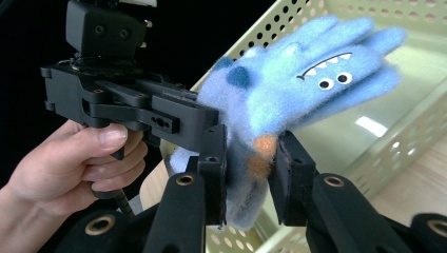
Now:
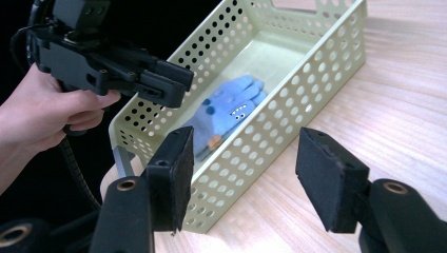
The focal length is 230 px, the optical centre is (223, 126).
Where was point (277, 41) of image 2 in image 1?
hidden
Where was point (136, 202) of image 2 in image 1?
on the gripper
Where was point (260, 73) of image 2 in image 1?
hidden
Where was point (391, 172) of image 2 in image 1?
out of view
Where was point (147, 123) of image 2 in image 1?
hidden
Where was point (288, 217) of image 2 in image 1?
out of view
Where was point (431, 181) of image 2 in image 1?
out of view
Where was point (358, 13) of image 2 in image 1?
out of view
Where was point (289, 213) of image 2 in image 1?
out of view
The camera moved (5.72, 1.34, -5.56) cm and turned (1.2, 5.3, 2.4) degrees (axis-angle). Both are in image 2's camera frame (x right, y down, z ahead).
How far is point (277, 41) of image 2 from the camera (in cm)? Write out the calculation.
In image 1: hidden, so can't triangulate
Estimated depth ≈ 35.2 cm
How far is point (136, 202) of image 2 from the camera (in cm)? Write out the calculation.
In image 1: it moves with the camera, so can't triangulate
Estimated depth ≈ 6.0 cm
